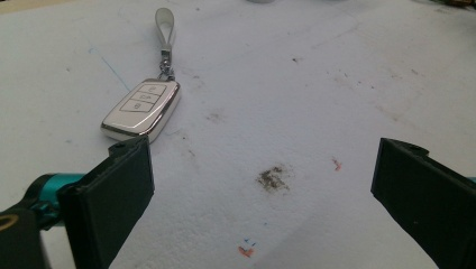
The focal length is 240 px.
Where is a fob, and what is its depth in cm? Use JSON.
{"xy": [137, 118], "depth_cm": 18.2}
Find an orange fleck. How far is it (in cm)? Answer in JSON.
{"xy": [247, 252], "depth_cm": 14.7}
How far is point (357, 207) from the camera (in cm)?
17.3
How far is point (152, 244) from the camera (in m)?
0.145
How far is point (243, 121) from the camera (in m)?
0.212
